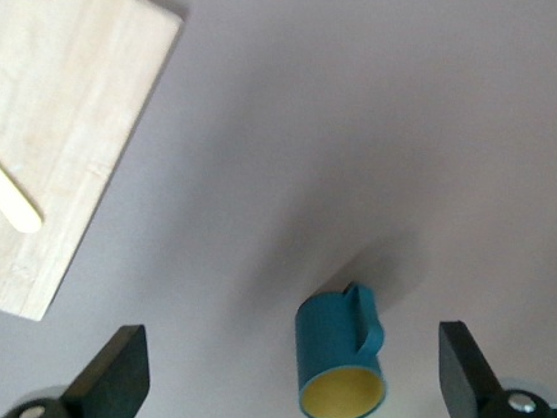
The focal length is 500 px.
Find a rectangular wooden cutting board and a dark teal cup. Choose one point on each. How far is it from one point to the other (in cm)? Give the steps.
Rectangular wooden cutting board: at (47, 55), depth ≈ 35.1 cm
Dark teal cup: at (340, 334), depth ≈ 45.5 cm
Difference across the image ≈ 31.8 cm
Depth difference = 45.5 - 35.1 = 10.4 cm
Distance = √(difference across the image² + depth difference²) = √(31.8² + 10.4²) = 33.5 cm
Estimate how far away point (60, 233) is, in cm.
42.2
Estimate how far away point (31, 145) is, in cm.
38.0
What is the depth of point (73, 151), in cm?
38.8
